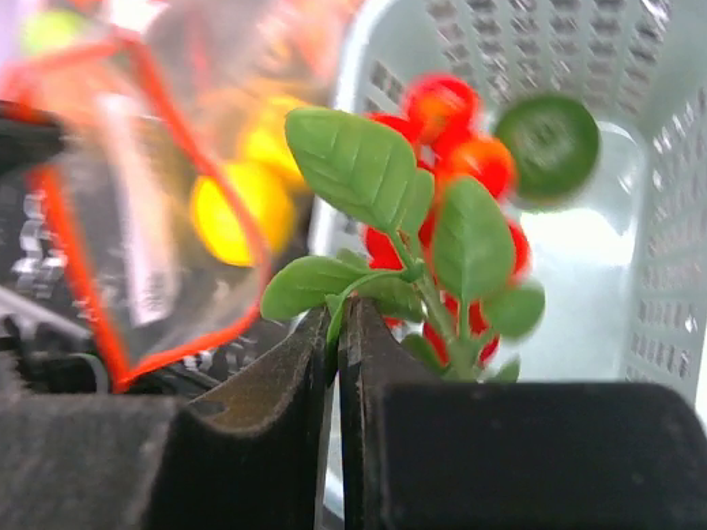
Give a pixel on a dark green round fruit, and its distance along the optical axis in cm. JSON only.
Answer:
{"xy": [549, 146], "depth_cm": 36.0}

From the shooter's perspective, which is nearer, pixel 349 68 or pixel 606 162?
pixel 349 68

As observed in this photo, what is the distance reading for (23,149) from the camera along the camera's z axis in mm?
228

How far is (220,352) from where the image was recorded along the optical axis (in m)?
0.51

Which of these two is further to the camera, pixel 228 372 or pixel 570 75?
pixel 228 372

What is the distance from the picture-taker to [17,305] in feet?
2.01

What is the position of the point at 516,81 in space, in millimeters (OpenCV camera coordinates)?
(116, -130, 370)

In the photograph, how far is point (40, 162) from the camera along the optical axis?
23.6cm

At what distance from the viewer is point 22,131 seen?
22.3cm

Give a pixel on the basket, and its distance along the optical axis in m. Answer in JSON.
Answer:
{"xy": [696, 187], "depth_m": 0.267}

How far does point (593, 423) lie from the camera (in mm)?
33

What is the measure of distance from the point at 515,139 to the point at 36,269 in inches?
20.81

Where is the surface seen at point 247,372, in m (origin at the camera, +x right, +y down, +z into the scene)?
(-0.018, 0.018, 0.091)

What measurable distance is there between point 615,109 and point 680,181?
9.7cm

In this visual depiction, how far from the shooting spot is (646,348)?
0.32 m

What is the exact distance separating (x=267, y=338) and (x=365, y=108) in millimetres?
254

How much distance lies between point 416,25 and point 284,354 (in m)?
0.26

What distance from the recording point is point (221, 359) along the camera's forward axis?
50.4cm

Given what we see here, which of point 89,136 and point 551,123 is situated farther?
point 551,123
